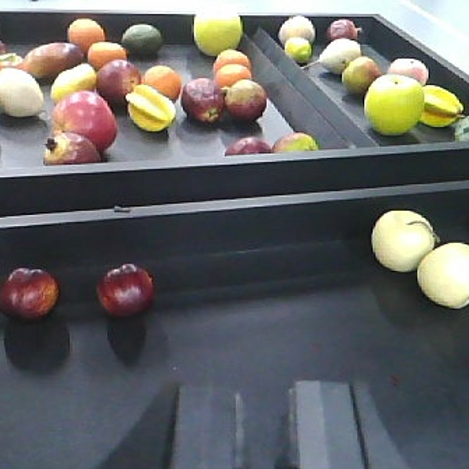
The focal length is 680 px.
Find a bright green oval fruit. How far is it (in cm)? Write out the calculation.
Position in the image: (140, 39)
Edge pixels: (122, 40), (162, 40)
Size in pixels = 162 - 122 = 40 px
True size ~ 8.4 cm
Distance from the camera = focal length * true size / size in pixels = 680 * 8.4 / 40 = 142.8 cm
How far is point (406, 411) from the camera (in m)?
0.712
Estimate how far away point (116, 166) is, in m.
0.931
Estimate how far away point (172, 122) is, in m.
1.171
